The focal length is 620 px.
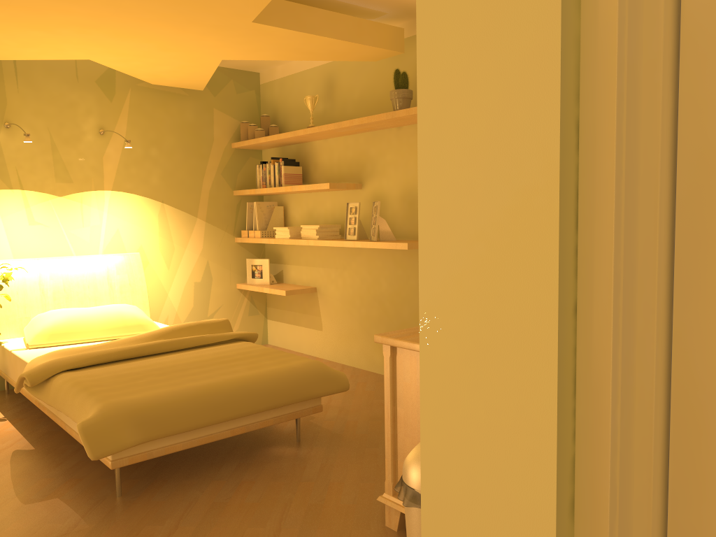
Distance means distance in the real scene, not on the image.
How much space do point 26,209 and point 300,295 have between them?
2112 mm

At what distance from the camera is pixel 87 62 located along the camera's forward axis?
448 centimetres

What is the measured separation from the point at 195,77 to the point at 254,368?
8.05 ft

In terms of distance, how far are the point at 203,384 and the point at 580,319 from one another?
1.95 m

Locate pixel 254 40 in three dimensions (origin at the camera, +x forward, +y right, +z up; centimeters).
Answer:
(355, -59, 130)

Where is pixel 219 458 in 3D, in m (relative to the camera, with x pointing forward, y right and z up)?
(2.97, -0.66, -0.91)

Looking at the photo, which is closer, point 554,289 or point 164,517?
point 554,289

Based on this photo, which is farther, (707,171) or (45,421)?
(45,421)

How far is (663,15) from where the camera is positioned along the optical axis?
1.07m

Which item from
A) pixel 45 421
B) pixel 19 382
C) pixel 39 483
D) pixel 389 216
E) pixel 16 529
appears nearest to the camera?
pixel 16 529

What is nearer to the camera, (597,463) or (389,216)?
(597,463)

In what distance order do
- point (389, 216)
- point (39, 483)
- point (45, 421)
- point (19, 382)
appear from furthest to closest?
point (389, 216) > point (45, 421) > point (19, 382) > point (39, 483)

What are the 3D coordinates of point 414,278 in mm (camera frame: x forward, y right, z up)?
(4154, 382, -68)

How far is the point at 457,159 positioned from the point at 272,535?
1.63 meters

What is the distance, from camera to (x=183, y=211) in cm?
501

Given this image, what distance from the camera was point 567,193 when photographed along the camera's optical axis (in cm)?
110

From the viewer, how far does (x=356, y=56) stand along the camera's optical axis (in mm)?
3932

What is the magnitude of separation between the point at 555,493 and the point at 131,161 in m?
4.33

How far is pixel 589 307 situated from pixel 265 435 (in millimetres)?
2464

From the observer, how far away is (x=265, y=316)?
558 centimetres

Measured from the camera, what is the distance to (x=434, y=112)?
4.23 feet

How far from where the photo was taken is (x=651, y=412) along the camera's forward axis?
1.14m

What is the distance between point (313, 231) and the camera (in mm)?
4519
